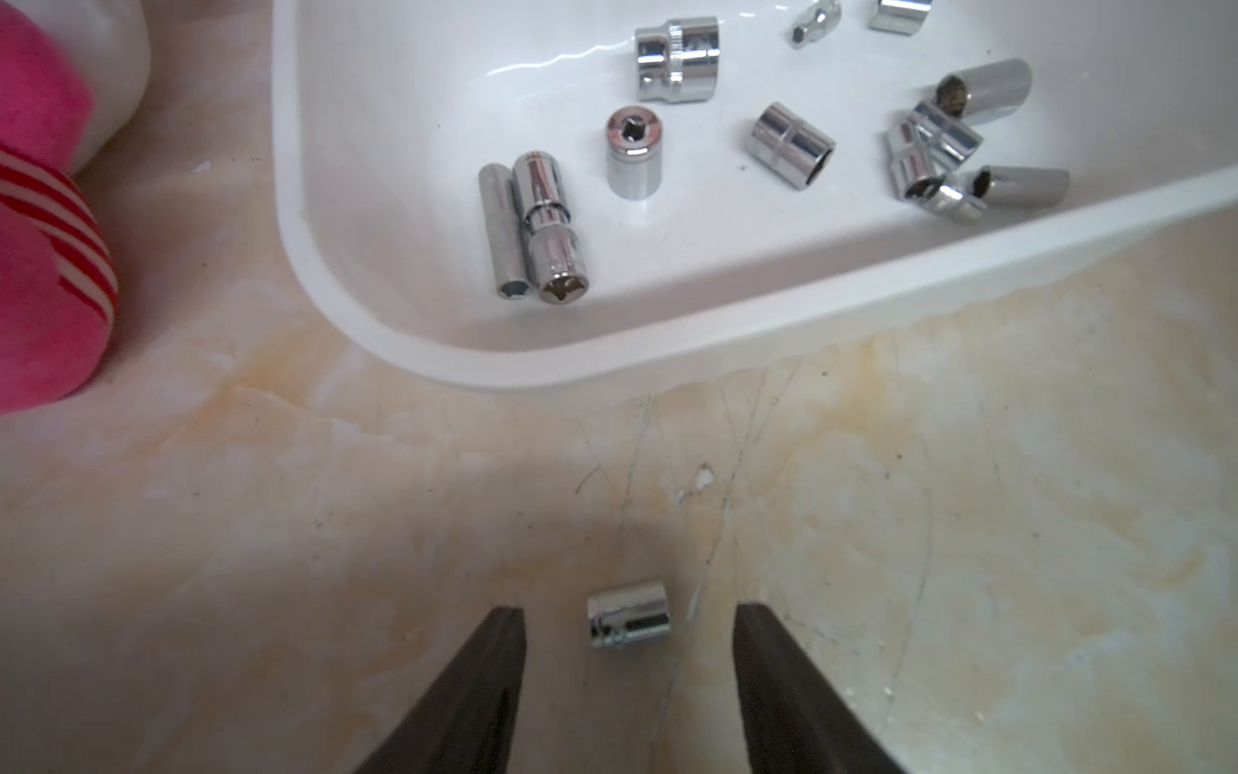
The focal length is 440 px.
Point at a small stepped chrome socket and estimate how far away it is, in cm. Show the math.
Location: (677, 49)
Edge pixels: (636, 62), (719, 58)
Size in the image = sqrt((719 - 636)^2 + (62 - 58)^2) = 83 px
Real size: about 3.0 cm
Depth = focal length * real size / size in the image = 440 * 3.0 / 83 = 15.9 cm
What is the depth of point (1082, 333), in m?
0.14
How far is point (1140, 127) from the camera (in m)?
0.14
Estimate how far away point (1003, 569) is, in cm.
12.2
